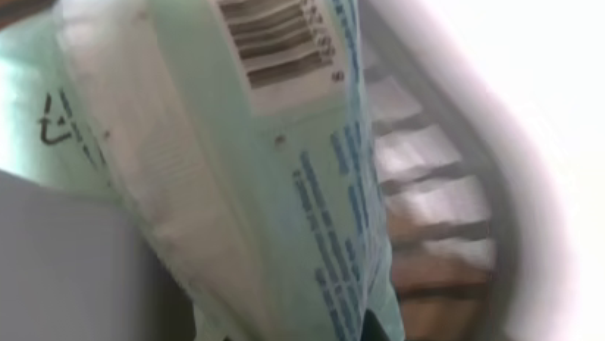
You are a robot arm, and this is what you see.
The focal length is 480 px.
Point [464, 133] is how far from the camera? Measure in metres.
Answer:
0.246 metres.
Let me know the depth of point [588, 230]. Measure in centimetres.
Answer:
47.2 centimetres.
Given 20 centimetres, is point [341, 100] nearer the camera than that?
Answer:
Yes.
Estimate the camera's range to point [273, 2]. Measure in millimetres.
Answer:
78 millimetres.
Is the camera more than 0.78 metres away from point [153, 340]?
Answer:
No.
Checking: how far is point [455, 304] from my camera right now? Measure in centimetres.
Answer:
23.0 centimetres.
